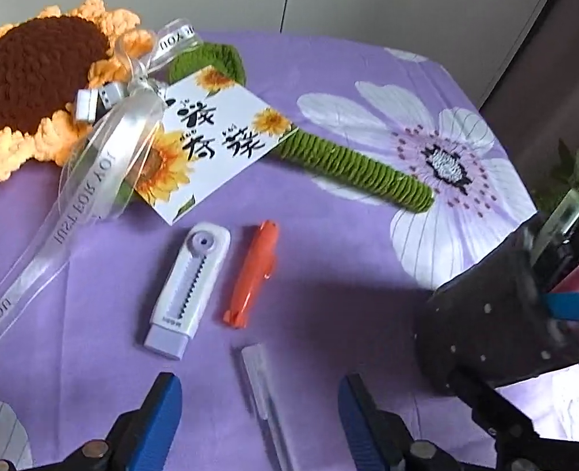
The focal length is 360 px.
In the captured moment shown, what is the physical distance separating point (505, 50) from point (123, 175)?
83.6cm

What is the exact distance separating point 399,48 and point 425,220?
1.761ft

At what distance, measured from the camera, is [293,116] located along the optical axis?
0.924 feet

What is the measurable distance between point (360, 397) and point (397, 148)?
23.9cm

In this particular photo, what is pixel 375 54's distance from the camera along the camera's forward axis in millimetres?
381

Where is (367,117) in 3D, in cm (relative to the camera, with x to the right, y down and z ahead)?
(7.0, -10.8, 30.2)

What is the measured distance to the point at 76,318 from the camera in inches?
6.52

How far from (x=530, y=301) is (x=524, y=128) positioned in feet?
2.677

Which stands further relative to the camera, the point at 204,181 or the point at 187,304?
the point at 204,181

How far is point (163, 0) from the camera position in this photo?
0.452m

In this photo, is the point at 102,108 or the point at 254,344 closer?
the point at 254,344

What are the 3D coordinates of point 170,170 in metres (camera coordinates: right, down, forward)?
(-0.069, -0.039, 0.197)

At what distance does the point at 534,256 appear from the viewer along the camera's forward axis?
119 millimetres

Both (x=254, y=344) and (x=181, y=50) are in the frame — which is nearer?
(x=254, y=344)

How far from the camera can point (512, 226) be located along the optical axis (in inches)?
10.77

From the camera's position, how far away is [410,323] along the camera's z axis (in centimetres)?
20.3

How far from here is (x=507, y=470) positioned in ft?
0.188
